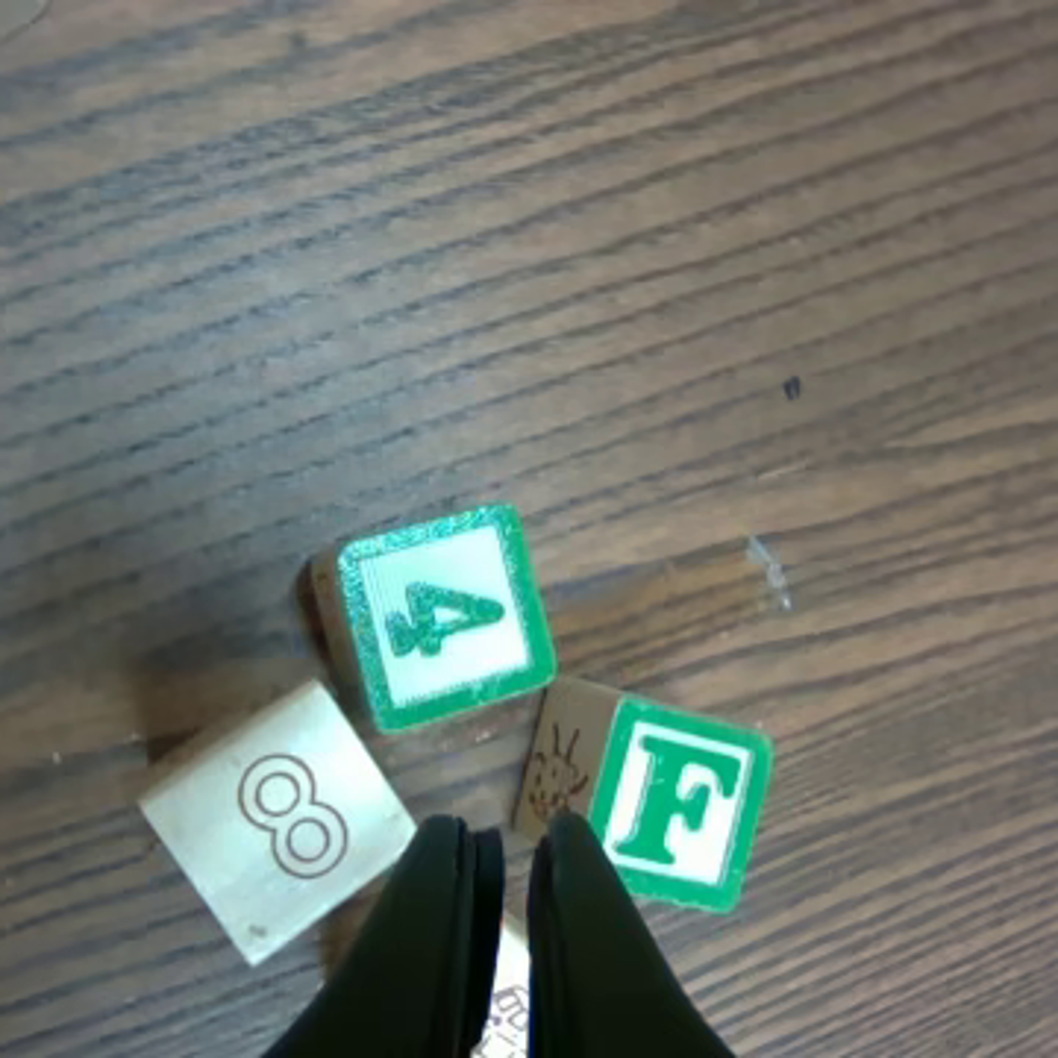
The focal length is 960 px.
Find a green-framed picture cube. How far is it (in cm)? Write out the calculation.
Position in the image: (439, 642)
Opposite edges: (410, 528), (459, 713)
Apparent size = √((459 − 410)² + (713 − 528)²) = 191 px
True size ≈ 2.9 cm
Depth = focal length × true size / apparent size = 960 × 2.9 / 191 = 14.6 cm
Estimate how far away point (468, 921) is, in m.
0.073
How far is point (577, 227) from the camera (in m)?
0.187
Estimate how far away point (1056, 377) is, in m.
0.219
